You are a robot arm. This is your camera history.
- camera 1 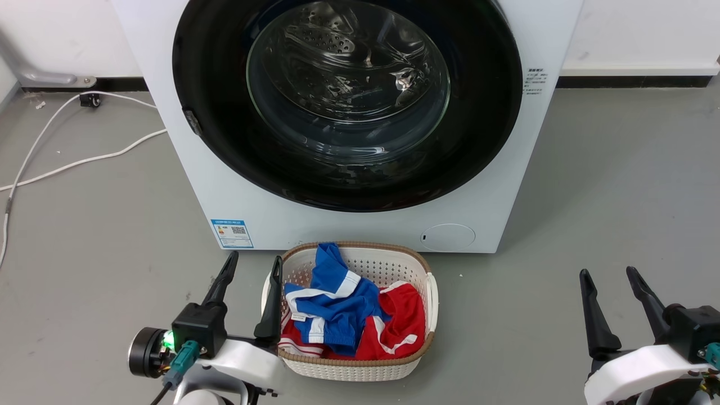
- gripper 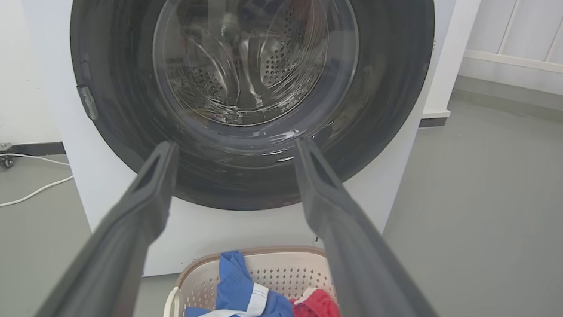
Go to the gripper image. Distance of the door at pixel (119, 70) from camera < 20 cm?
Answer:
no
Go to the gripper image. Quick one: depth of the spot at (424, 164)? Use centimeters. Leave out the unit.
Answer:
110.7
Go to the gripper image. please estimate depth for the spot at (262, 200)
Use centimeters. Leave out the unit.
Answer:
51.4
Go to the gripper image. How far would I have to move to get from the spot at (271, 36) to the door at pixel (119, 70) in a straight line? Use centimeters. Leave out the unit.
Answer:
22.8
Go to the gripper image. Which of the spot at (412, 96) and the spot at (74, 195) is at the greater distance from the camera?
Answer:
spot at (74, 195)
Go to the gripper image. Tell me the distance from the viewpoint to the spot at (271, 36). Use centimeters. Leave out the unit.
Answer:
44.1
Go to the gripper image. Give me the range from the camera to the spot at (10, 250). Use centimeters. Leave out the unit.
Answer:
67.4
